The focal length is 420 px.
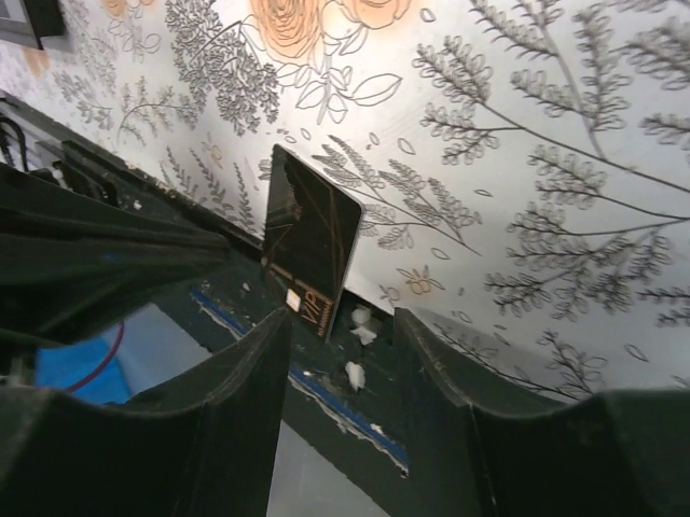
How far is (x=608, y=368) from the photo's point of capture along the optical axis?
0.382ft

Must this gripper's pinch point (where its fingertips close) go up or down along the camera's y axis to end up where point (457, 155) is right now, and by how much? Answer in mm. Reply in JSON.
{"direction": "up", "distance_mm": 51}

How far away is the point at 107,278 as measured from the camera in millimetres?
166

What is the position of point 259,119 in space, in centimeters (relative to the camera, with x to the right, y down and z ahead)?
(-3.7, -6.2, 18.1)

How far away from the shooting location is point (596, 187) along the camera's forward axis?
101mm

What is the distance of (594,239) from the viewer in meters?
0.106

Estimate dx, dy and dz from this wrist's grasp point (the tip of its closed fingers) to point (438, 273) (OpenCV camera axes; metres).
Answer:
(0.033, -0.016, -0.004)

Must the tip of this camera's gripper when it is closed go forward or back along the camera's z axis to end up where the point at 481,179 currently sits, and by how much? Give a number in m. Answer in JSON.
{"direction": "back", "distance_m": 0.028}

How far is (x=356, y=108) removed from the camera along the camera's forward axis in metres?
0.143

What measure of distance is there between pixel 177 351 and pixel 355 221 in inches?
12.40

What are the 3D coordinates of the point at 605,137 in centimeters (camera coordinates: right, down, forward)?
(6.0, -2.9, 9.6)

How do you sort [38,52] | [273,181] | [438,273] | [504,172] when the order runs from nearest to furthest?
1. [504,172]
2. [438,273]
3. [273,181]
4. [38,52]

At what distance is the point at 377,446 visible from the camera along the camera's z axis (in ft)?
0.707

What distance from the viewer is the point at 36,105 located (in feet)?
1.370

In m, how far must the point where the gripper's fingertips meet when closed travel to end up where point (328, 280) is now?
0.044

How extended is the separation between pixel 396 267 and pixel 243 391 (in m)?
0.090

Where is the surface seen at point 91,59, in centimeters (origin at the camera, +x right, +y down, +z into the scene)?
(-17.2, -13.7, 28.2)

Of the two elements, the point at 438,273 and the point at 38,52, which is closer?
the point at 438,273

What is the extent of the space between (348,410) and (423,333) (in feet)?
0.415

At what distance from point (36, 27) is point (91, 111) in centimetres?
5.9

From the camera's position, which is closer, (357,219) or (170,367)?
(357,219)

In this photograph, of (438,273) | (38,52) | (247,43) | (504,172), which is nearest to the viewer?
(504,172)

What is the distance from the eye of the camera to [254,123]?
0.184 m

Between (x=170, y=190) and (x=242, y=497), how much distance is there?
249mm

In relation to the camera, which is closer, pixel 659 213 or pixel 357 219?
pixel 659 213

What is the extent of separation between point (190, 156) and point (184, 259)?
8.8 centimetres

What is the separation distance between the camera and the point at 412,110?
128 millimetres
